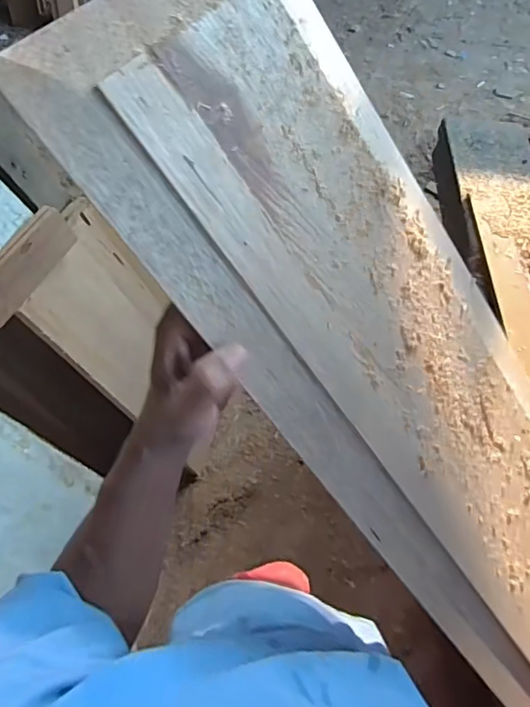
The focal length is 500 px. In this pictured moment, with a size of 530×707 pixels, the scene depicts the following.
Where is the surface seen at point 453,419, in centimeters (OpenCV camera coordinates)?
(16.4, 4.8, 48.0)

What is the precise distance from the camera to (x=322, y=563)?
1405 mm

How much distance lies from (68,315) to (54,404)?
0.733 ft

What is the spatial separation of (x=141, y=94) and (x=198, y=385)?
0.607 ft

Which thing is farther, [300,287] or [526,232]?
[526,232]

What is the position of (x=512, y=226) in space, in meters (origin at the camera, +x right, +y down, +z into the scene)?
(0.480, -0.259, 0.977)

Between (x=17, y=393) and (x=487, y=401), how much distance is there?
845 millimetres

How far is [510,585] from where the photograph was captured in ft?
1.799

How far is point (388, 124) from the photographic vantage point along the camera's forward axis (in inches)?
83.99

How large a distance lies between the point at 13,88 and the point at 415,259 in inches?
13.20

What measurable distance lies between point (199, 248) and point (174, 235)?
1.9 cm

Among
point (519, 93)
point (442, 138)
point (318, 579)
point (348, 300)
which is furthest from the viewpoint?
point (519, 93)

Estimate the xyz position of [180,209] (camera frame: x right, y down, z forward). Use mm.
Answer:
(-54, -94, 302)

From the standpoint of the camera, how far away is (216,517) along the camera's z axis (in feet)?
4.684

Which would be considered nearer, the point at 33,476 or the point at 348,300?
the point at 348,300

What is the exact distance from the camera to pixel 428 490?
46.2 centimetres

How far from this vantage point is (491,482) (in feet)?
1.703

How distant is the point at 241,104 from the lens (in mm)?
311

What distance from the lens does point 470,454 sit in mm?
497

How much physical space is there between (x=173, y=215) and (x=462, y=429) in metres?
0.332

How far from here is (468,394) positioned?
19.36 inches

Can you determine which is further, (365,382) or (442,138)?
(442,138)

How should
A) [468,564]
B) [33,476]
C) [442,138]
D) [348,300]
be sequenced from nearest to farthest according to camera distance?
[348,300], [468,564], [33,476], [442,138]
